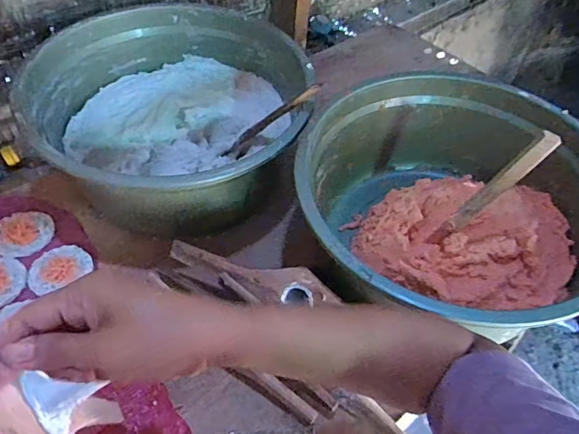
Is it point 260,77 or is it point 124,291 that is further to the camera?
point 260,77

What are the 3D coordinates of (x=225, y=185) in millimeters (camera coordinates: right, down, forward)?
(-90, -45, 680)

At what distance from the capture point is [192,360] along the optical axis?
0.30 m

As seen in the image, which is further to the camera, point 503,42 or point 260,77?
point 503,42

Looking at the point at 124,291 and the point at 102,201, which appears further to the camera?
the point at 102,201

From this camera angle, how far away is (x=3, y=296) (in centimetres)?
65.2

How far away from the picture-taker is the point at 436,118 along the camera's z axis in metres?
0.76

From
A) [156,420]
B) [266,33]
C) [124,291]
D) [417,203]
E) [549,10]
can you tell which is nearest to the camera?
[124,291]

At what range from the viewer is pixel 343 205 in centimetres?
76.5

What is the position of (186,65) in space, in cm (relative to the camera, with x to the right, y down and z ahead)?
(-18.5, -27.5, 87.7)

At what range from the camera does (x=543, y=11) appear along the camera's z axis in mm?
1580

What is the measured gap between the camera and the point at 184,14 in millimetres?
832

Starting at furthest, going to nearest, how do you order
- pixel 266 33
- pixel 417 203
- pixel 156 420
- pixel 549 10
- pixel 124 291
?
pixel 549 10, pixel 266 33, pixel 417 203, pixel 156 420, pixel 124 291

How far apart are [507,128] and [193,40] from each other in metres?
0.55

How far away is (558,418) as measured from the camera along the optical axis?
28.8 cm

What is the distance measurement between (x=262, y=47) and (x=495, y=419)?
70.5 centimetres

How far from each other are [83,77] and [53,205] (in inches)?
8.74

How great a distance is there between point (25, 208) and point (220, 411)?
0.44m

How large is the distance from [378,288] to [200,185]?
26.1 cm

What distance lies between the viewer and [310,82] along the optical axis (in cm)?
73.1

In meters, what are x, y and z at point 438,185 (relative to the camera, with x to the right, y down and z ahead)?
(0.232, -0.048, 0.732)

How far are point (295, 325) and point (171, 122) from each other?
54.0 cm

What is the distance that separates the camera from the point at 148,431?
1.820 ft
